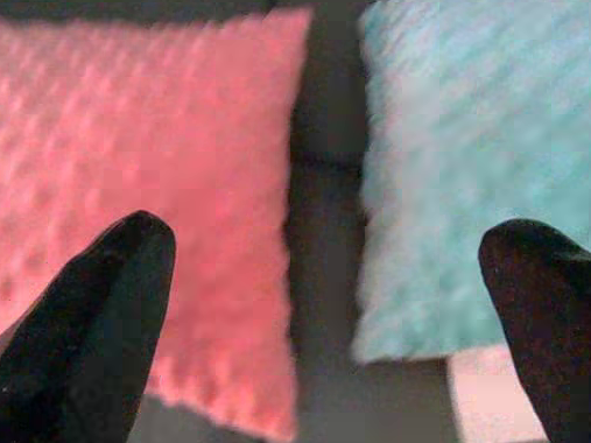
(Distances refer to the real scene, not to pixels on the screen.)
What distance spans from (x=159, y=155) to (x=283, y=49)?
4.13 inches

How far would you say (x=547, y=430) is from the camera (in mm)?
82

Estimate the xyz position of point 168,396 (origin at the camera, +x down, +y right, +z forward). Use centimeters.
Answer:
(7.9, -5.7, 21.4)

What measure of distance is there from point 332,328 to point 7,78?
0.219 meters

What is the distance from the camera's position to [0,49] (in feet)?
0.838

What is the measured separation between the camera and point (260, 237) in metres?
0.221

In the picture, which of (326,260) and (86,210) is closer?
(86,210)

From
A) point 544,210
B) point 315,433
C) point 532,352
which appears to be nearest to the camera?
point 532,352

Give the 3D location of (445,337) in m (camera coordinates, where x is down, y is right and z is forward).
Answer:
(0.052, 0.067, 0.212)

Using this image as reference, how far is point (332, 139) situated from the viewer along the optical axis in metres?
0.322

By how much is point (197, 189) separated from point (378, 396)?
0.145 metres

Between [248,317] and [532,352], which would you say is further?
[248,317]

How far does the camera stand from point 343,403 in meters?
0.253

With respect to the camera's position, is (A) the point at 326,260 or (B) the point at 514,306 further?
(A) the point at 326,260

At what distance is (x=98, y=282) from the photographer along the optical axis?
69 millimetres

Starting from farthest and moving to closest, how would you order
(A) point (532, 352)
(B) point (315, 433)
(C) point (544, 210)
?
1. (B) point (315, 433)
2. (C) point (544, 210)
3. (A) point (532, 352)

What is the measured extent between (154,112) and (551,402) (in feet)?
0.690

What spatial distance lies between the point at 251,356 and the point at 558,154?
0.161m

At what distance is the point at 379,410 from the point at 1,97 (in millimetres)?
254

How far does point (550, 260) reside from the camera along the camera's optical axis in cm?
8.1

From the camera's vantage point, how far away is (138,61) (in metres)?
0.252

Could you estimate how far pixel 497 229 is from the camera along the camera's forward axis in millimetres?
100

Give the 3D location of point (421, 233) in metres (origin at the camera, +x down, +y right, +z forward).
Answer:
(0.006, 0.057, 0.214)
